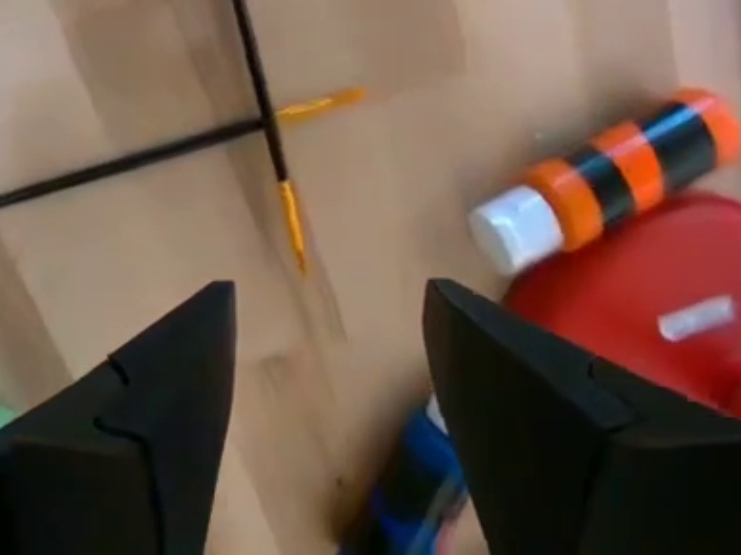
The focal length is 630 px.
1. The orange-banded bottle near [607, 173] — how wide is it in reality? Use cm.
Approximately 3.0cm
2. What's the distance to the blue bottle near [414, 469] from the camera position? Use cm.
Approximately 23.7cm
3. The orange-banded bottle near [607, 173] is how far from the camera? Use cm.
Approximately 22.0cm
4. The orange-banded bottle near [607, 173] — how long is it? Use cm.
Approximately 10.3cm
